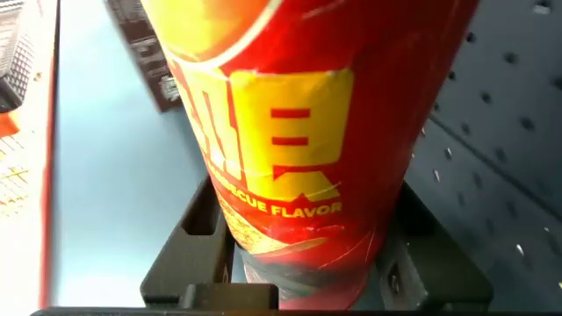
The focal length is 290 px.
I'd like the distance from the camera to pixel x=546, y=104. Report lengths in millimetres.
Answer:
150
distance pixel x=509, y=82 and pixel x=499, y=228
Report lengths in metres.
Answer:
0.100
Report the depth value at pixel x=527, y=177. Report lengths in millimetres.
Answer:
171
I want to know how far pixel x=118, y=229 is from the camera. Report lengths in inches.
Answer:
9.8
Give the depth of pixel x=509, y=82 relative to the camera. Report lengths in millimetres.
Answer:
162
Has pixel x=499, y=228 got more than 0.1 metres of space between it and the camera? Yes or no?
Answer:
Yes
